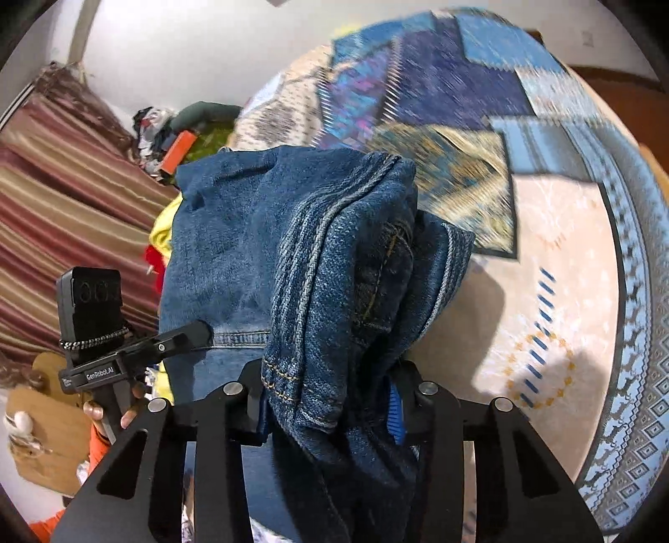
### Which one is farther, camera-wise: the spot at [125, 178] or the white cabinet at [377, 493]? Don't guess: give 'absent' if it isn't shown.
absent

### How far is the patchwork spread at [439, 96] from where the picture was taken? Give it in metres. Number only. Don't guess: give 'absent' if it isn't shown.
0.26

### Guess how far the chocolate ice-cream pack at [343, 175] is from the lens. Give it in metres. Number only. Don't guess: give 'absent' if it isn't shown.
absent

